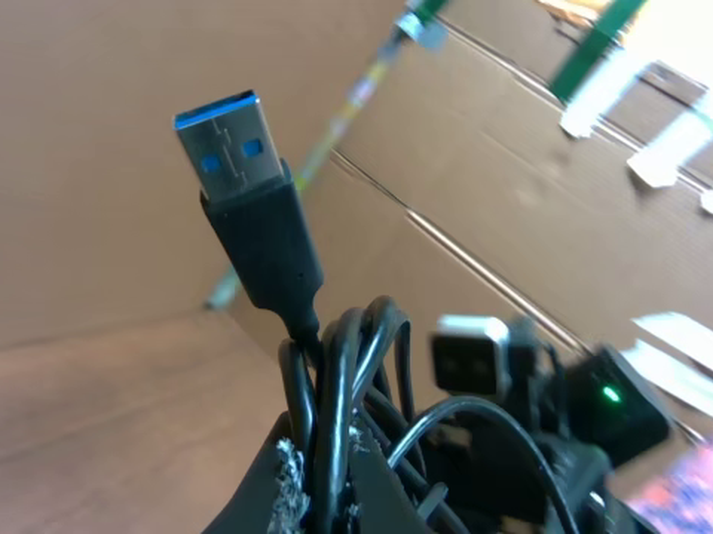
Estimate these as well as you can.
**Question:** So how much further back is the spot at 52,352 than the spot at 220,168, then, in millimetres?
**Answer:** 613 mm

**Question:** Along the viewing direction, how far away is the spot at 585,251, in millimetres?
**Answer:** 821 mm

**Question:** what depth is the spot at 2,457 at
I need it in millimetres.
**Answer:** 535 mm

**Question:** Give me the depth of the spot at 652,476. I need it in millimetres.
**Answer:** 806 mm

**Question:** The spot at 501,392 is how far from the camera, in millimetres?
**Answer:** 282 mm

